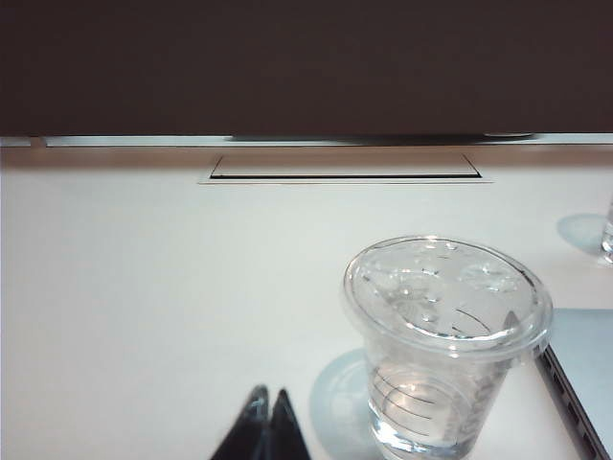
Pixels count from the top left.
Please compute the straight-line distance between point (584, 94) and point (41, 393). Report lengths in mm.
763

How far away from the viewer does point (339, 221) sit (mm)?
498

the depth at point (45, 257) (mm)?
440

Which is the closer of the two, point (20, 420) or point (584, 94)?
point (20, 420)

